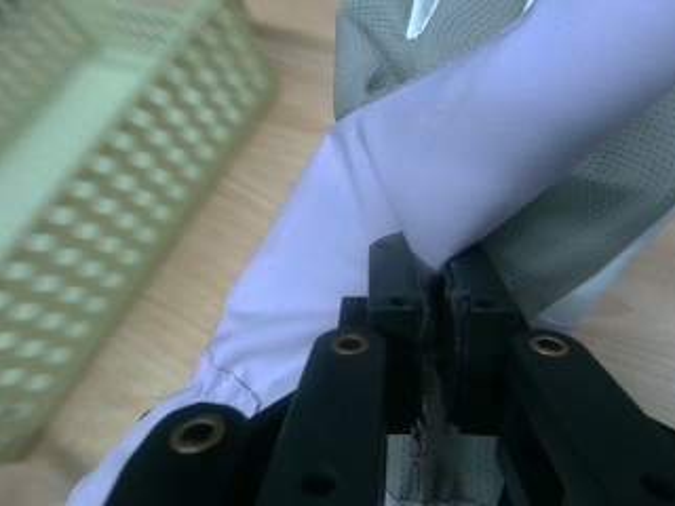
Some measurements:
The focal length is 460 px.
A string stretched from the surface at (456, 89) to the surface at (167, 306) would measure 9 inches.
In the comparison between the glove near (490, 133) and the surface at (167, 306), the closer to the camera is the glove near (490, 133).
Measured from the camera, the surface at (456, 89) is 3 inches away.
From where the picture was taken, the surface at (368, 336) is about 3 inches away.
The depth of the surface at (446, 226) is 3 inches.
